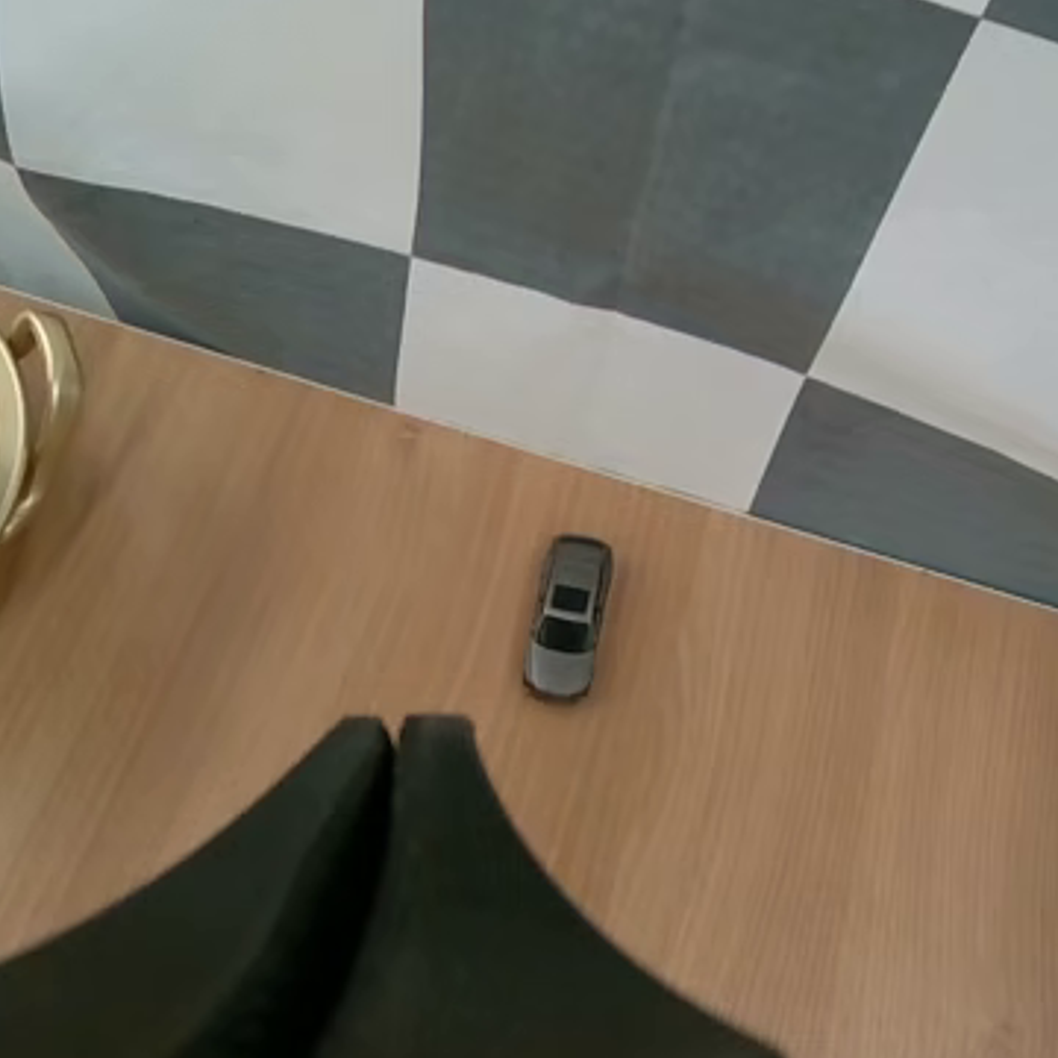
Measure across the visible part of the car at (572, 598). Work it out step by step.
Real size: about 6.3 cm
Endpoints: (554, 699), (584, 537)
Size in the image = sqrt((584 - 554)^2 + (699 - 537)^2) = 165 px
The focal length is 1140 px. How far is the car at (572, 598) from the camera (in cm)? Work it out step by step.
Distance = focal length * real size / size in the image = 1140 * 6.3 / 165 = 43.5 cm
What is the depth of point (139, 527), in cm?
45.4
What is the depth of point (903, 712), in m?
0.444
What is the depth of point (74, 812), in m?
0.402
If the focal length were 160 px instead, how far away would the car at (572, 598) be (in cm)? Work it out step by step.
Distance = focal length * real size / size in the image = 160 * 6.3 / 165 = 6.1 cm
